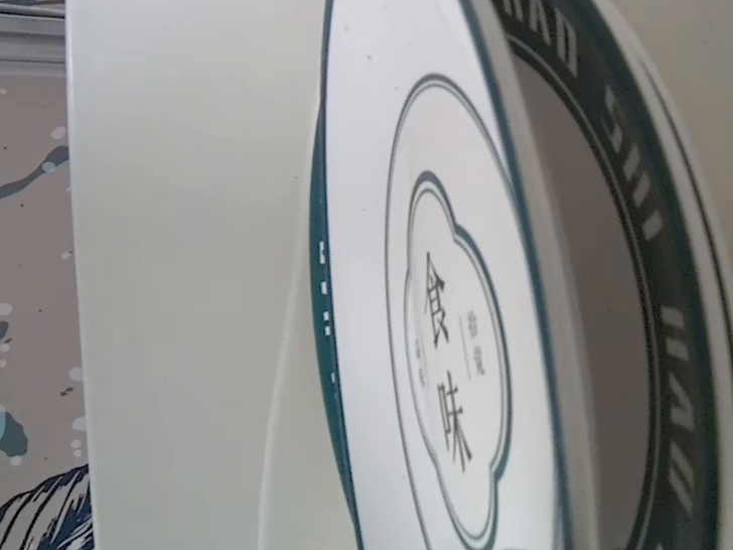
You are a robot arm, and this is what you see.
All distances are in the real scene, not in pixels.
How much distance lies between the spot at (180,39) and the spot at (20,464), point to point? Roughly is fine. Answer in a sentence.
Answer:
distance from the spot at (180,39) to the spot at (20,464) is roughly 53 cm
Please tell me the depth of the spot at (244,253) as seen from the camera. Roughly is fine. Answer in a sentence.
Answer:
In camera coordinates, the spot at (244,253) has a depth of 26 cm.
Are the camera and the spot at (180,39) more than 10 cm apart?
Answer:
yep
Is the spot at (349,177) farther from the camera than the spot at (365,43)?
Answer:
yep
